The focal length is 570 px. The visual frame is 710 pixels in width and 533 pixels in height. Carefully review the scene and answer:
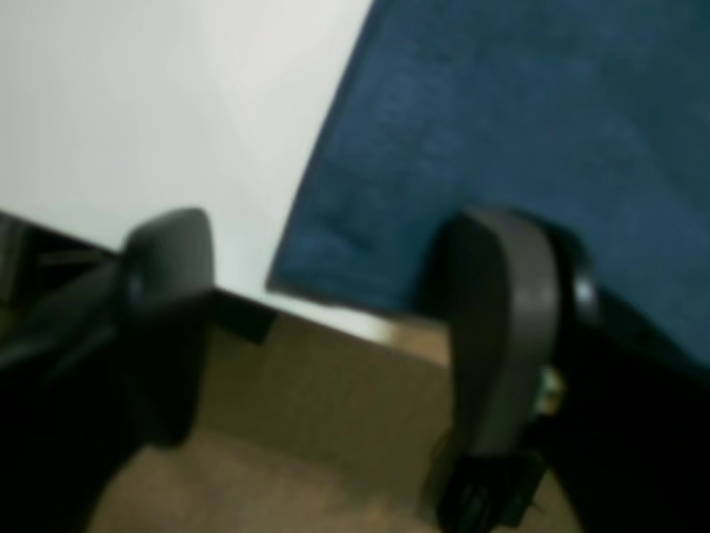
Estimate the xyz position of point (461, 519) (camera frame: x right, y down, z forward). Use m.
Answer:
(0.135, 0.324, 0.725)

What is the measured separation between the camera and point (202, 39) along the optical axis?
10.4 centimetres

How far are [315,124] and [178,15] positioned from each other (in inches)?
1.22

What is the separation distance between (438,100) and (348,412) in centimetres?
65.2

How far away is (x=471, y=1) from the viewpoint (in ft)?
0.341

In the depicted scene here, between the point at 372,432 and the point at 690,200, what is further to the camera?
the point at 372,432

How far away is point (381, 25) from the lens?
104 mm

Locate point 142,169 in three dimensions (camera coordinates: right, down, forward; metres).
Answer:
(-0.041, -0.019, 0.110)

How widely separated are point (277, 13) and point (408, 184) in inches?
1.54

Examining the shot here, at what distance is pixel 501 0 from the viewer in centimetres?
10.5

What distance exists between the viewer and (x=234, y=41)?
0.343ft

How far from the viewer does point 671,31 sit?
111 millimetres

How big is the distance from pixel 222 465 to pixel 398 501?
0.236 m

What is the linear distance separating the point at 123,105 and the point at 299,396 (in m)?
0.641

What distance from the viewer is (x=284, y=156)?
0.110m

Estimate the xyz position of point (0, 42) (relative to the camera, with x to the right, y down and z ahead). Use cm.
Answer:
(-6.5, -4.1, 10.3)

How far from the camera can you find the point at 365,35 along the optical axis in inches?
4.11

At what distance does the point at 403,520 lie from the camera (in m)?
0.755

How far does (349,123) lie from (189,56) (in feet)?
0.104

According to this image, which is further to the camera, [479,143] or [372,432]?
[372,432]

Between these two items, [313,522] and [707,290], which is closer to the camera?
[707,290]
